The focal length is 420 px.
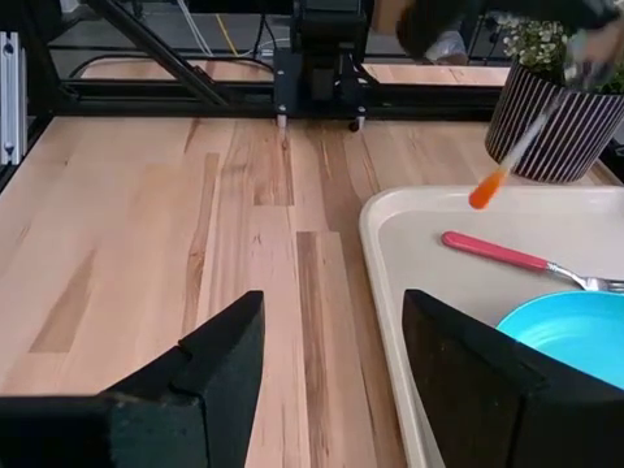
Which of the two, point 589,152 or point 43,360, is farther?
point 589,152

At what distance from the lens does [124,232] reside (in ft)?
1.33

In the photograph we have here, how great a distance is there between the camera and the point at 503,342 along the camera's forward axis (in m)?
0.07

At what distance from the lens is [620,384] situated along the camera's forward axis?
1.043 ft

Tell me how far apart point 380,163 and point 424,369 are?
443 mm

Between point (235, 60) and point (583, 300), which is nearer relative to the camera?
point (583, 300)

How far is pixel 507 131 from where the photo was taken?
50.7cm

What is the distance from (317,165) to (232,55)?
0.33m

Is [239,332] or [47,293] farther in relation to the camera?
[47,293]

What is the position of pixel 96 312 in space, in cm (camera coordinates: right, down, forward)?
(-17.7, 6.5, 34.0)

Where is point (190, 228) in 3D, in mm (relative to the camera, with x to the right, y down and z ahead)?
(-121, -6, 416)

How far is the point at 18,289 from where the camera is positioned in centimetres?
35.0

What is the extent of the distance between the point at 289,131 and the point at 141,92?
0.699 ft

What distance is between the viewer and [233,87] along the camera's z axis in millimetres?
581

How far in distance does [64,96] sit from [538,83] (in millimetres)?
566

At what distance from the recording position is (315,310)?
0.36 metres

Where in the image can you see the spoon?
[508,161]

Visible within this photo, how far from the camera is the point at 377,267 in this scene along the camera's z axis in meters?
0.37
